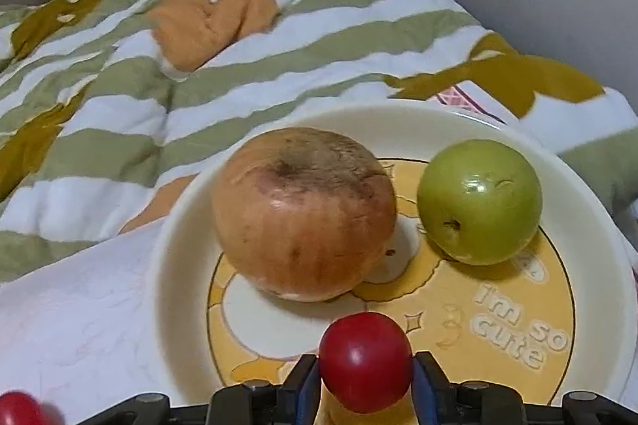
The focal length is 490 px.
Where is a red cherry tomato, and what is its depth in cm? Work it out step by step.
Pixel: (362, 353)
Opposite edges: (359, 312), (372, 412)
Size in the image = √((372 - 359)² + (412 - 312)²) = 101 px
Actual size ≈ 3.1 cm
Depth = focal length × actual size / size in the image = 490 × 3.1 / 101 = 15.0 cm
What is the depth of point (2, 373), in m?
0.192
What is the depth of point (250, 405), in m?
0.098
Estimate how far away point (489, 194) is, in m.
0.192
